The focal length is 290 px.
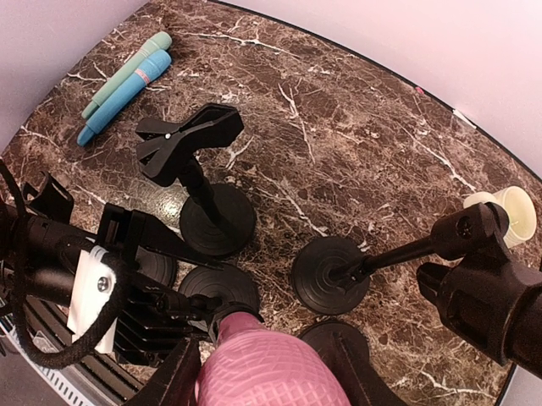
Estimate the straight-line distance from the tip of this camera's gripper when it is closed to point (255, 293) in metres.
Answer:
0.291

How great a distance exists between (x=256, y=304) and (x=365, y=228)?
194mm

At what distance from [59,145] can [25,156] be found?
94 millimetres

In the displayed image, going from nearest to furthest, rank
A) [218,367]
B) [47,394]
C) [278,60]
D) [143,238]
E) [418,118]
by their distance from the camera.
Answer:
[218,367], [143,238], [47,394], [418,118], [278,60]

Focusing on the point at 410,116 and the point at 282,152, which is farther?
the point at 410,116

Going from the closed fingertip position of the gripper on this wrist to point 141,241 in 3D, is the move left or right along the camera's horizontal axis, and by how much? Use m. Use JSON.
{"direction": "left", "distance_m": 0.080}

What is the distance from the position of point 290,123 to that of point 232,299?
0.293m

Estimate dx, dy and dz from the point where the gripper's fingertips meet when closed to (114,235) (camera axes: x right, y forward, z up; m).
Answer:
(-0.097, 0.079, 0.031)

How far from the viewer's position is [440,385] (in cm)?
33.4

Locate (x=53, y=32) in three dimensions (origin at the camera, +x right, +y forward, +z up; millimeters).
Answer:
(-477, 462, 391)

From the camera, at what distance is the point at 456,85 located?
1.532 feet

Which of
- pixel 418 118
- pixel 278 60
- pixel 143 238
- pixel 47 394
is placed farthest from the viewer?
pixel 278 60

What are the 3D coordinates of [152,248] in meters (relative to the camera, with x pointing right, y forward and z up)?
(-0.074, 0.184, -0.030)

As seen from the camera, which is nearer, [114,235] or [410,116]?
[114,235]

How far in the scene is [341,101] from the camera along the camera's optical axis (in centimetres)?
48.9

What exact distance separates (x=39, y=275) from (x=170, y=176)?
0.115 meters

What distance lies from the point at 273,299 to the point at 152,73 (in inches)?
17.41

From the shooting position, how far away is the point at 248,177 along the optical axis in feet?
1.442

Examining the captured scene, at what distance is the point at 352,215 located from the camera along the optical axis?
422 millimetres

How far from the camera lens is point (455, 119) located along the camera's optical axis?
488mm

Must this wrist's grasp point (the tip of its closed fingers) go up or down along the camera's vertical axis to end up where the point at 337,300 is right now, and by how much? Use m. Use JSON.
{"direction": "down", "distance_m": 0.078}

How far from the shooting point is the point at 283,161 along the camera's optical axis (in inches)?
17.66

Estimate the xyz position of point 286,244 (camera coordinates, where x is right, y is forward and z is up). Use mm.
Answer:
(33, 407, -58)

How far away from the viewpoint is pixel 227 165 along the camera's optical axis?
1.462 feet

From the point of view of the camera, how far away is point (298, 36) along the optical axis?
54.5cm

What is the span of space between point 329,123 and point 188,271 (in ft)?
1.075

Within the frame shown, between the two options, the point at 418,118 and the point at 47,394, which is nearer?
the point at 47,394
